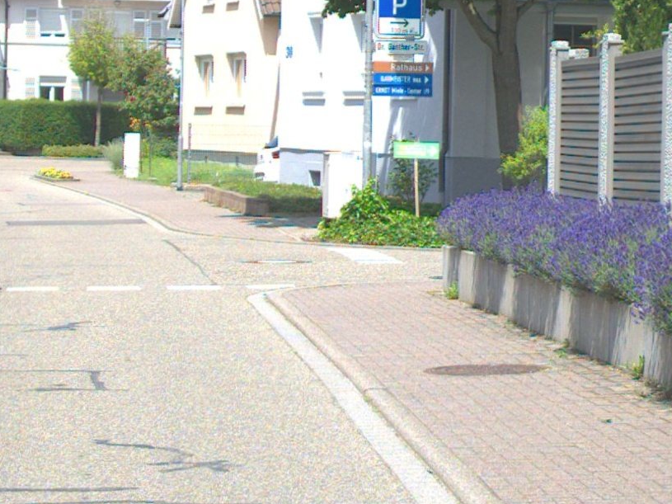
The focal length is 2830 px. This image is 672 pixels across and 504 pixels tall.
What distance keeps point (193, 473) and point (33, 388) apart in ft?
13.7

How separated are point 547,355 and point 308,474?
587cm

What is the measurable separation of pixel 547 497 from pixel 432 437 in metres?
2.32

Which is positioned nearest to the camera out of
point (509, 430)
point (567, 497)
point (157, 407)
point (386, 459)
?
point (567, 497)

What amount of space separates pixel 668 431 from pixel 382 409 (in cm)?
223

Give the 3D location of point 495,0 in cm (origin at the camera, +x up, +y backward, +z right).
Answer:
(355, -4007, 227)

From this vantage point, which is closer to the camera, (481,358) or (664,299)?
(664,299)

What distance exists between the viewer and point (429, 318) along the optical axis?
22.3 meters

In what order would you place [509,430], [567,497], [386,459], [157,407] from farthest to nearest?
[157,407] → [509,430] → [386,459] → [567,497]

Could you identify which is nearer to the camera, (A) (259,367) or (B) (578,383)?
(B) (578,383)

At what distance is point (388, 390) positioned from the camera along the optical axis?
16374 mm

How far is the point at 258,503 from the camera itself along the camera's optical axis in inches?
464

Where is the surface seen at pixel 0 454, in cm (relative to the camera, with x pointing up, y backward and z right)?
(-95, -1350, -160)

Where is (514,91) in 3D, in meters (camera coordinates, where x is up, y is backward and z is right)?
(2.51, -44.47, 2.80)

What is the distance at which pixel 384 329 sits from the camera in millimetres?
21046

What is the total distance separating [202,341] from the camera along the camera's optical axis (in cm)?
2036

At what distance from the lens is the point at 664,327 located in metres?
14.8

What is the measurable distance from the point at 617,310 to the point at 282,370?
215cm

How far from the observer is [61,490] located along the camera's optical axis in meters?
12.1

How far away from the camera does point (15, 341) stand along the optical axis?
2015cm

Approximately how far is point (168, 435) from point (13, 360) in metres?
4.50

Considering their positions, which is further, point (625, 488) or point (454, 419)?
point (454, 419)

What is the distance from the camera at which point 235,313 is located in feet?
75.9
